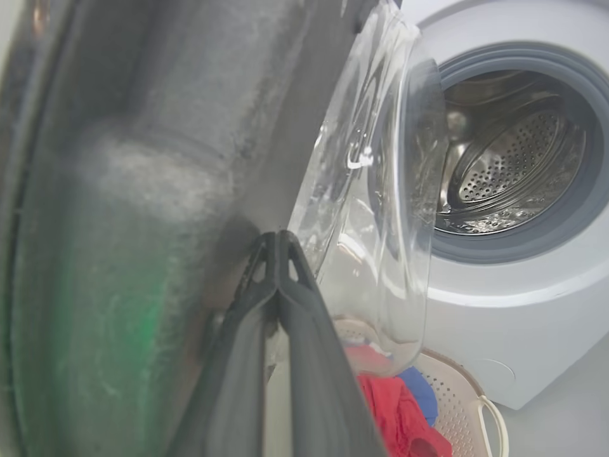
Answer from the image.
Compute the depth of pixel (588, 99) in camera coordinates. Tell me briefly. Answer: About 0.396 metres.
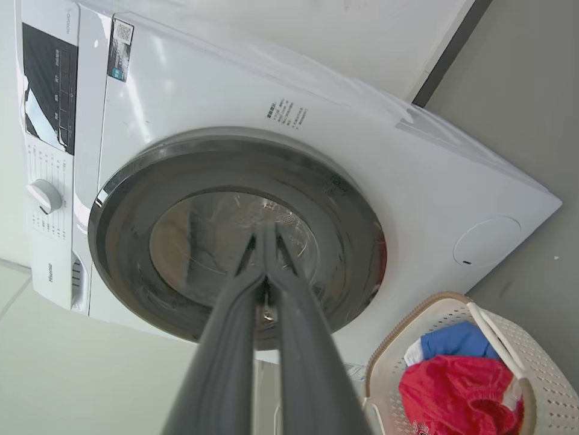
Compute the depth of the door located at (179, 242) in camera coordinates. Tell me briefly. Answer: About 0.526 metres.
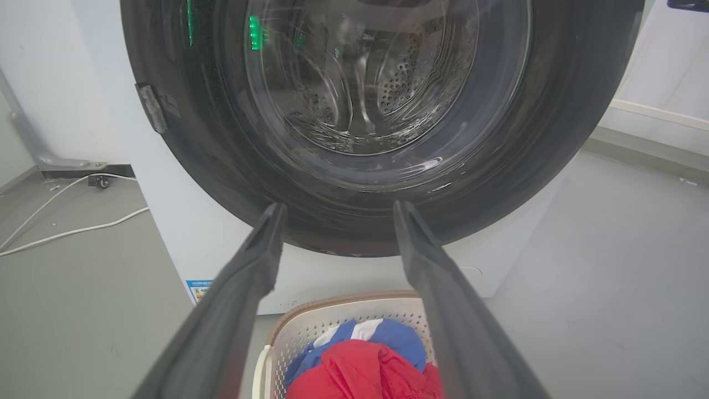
Compute the depth of the door located at (195, 144) in camera coordinates. Tell me briefly. Answer: About 0.283 metres.
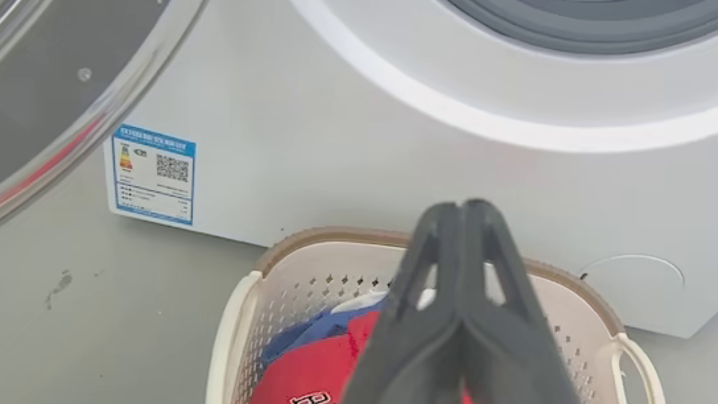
Compute the depth of pixel (107, 347) in camera coordinates. Tell me briefly. Answer: About 0.598 metres.
